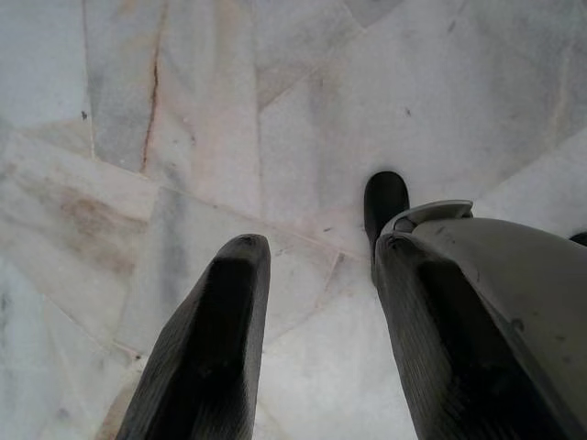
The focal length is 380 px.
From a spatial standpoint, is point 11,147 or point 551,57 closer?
point 551,57

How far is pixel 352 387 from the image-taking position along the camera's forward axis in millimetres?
660

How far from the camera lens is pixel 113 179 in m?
0.70

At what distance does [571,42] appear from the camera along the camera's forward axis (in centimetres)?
57.6

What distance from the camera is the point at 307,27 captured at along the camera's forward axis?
24.85 inches

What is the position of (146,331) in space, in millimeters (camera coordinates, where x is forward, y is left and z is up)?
(707, 291, -219)

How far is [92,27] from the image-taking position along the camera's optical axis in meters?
0.70

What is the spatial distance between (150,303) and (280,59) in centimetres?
51.1

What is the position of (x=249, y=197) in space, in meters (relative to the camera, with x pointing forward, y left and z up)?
(0.660, 0.085, 0.036)

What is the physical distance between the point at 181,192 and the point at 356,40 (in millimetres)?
406

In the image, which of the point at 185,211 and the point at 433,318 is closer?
the point at 433,318

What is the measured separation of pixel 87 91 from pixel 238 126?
31.4 centimetres

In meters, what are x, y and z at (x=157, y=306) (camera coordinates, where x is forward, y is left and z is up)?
(0.701, 0.267, -0.169)

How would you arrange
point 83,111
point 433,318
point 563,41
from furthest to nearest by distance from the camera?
point 83,111 > point 563,41 > point 433,318

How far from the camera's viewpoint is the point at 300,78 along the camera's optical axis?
2.088 feet

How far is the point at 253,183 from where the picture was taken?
2.157 feet

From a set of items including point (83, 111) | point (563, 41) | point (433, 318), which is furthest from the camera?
point (83, 111)

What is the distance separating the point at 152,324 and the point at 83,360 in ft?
0.58

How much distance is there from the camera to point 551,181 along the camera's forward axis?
58.8 cm

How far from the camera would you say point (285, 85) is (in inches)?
25.23

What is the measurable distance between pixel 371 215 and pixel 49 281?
64.5cm

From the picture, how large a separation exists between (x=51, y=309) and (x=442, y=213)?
2.554 ft
